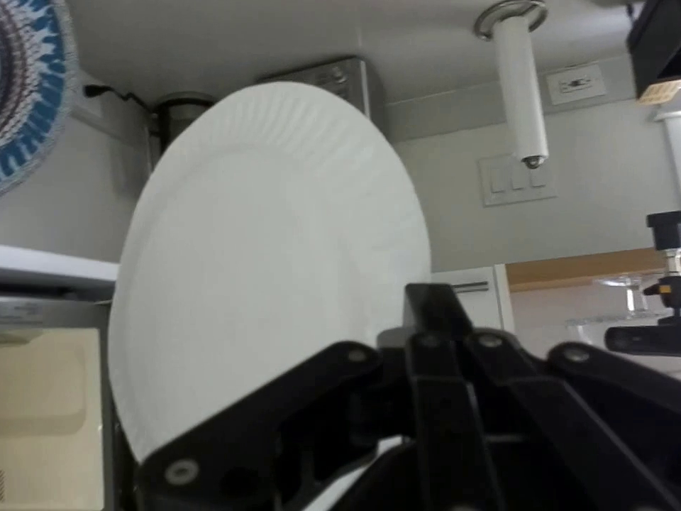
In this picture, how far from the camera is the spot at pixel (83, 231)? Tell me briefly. 100.8 centimetres, roughly.
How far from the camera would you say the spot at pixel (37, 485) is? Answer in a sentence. I'd estimate 56.4 centimetres.
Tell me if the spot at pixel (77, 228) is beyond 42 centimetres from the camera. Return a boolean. True
